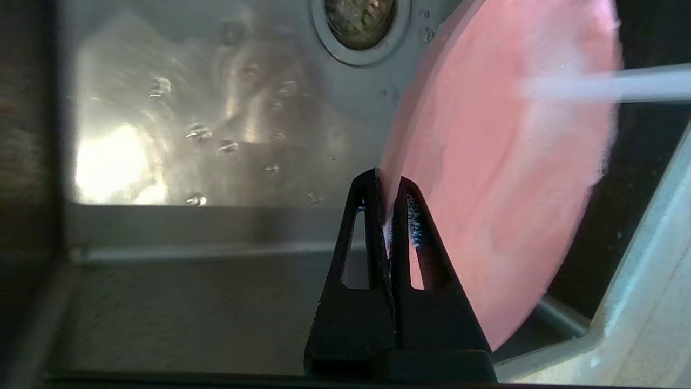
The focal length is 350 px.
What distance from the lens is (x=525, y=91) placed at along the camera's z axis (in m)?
0.165

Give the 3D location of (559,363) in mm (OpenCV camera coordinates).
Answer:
(219, 169, 358)

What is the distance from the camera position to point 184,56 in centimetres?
29.7

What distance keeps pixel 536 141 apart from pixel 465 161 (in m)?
0.050

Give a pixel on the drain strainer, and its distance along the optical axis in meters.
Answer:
(360, 21), 0.367 meters

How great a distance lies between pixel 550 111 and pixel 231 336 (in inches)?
10.35

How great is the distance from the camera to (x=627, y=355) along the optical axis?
1.394 feet

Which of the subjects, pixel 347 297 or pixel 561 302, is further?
pixel 561 302

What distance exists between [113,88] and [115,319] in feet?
0.585

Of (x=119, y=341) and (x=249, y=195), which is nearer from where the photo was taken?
(x=119, y=341)

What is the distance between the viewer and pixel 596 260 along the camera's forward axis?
15.05 inches

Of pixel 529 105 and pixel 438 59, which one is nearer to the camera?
pixel 438 59

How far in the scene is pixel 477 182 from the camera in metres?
0.170

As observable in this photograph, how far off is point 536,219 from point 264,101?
10.26 inches

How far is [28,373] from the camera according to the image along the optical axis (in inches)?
7.72

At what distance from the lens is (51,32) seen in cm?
24.1

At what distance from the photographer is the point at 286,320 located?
0.990 feet

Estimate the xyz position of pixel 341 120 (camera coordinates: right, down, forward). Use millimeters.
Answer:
(-6, -88, 393)
